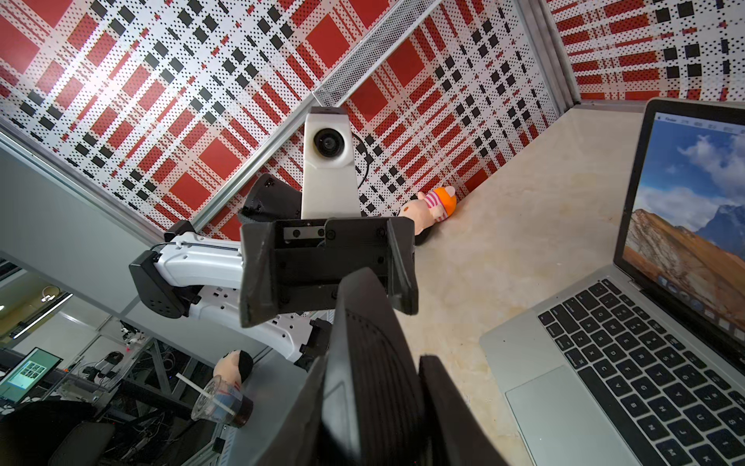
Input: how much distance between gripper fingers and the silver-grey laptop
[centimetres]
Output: about 34.7 centimeters
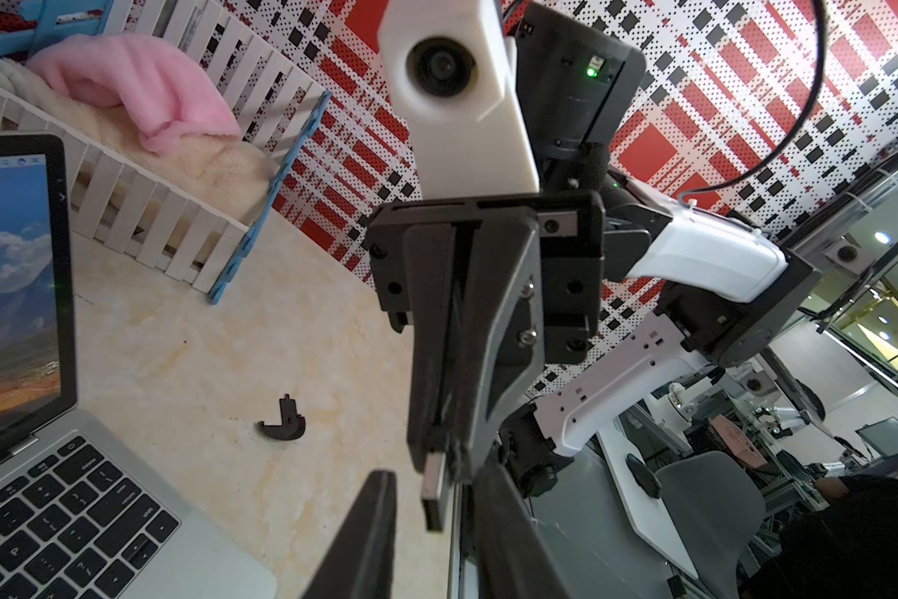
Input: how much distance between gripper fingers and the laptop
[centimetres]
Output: about 32.2 centimeters
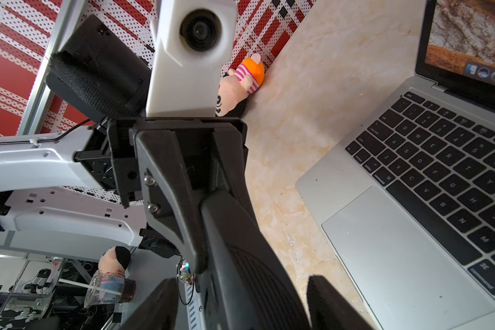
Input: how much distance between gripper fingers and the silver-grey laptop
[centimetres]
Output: about 23.1 centimeters
